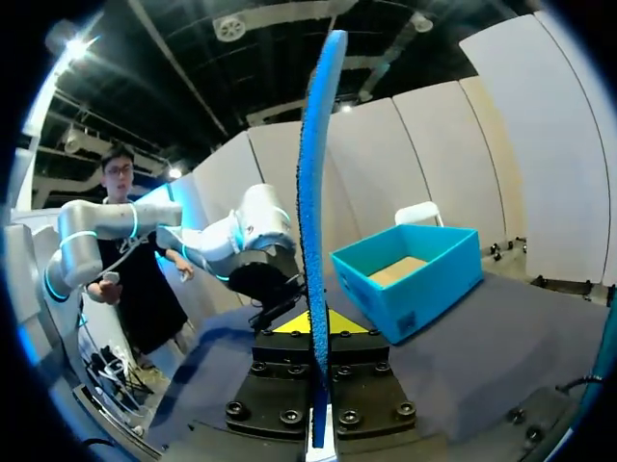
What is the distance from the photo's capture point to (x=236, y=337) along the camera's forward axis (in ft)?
1.945

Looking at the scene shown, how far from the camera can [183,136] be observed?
455.9cm

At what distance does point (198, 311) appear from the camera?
1755 millimetres

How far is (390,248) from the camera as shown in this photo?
0.731 meters

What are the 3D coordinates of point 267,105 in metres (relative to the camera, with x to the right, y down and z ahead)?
(-1.629, -3.951, 5.017)

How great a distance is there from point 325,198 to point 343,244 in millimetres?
458

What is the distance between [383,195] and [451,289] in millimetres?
1602

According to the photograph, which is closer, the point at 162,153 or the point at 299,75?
the point at 299,75

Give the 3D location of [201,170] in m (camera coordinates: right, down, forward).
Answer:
(-1.198, -0.656, 1.684)

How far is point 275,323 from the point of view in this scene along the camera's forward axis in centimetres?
62.4

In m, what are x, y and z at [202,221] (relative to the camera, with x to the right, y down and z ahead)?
(-1.200, -0.151, 1.800)

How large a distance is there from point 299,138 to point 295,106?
15.005ft

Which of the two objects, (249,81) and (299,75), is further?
(299,75)

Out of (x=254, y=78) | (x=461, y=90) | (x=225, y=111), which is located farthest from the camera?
(x=225, y=111)

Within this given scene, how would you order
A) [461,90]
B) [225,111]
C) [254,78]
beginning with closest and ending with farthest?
1. [461,90]
2. [254,78]
3. [225,111]

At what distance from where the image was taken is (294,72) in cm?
390.6

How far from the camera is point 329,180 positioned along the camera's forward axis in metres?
1.828

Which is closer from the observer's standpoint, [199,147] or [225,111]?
[225,111]

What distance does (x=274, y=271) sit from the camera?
0.835 feet

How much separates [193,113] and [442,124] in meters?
5.755

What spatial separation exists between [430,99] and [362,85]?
4.107 meters

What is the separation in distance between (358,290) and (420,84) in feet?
19.114

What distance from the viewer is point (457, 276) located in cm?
37.6
